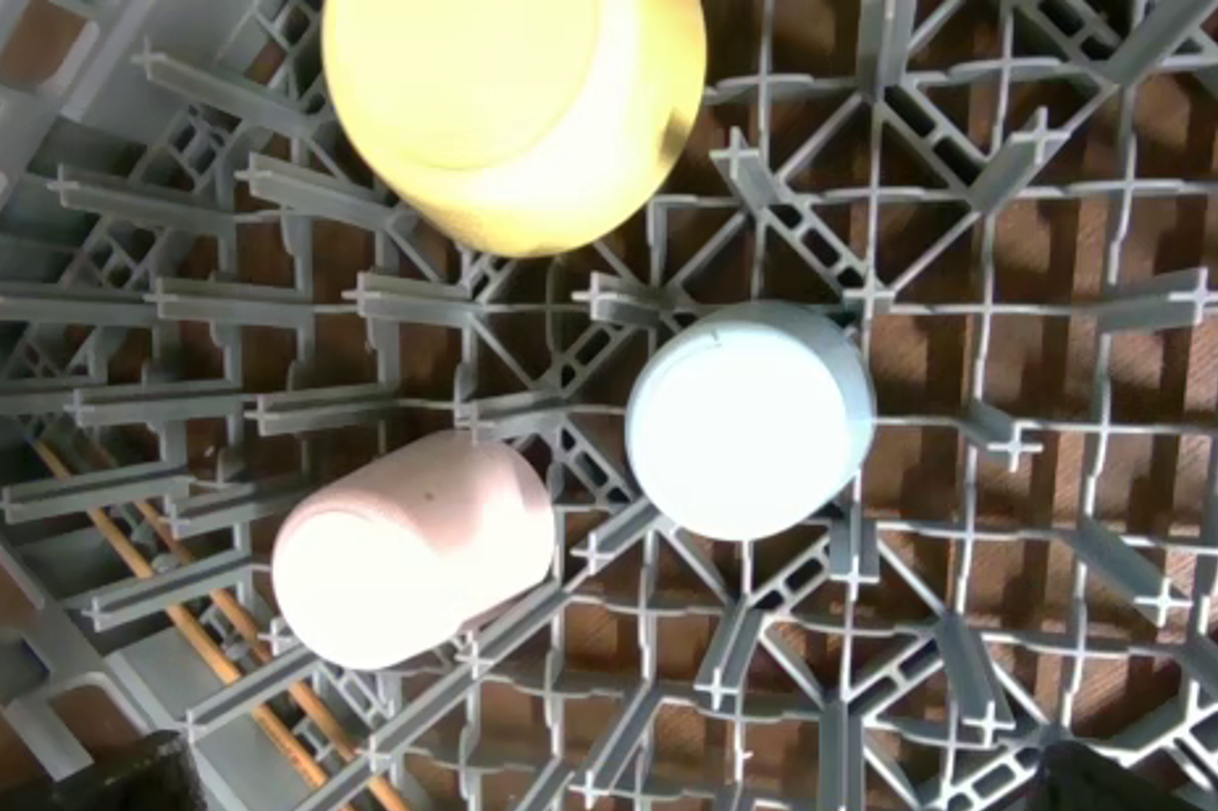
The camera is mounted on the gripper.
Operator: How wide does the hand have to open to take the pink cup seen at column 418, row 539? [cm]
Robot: roughly 6.0 cm
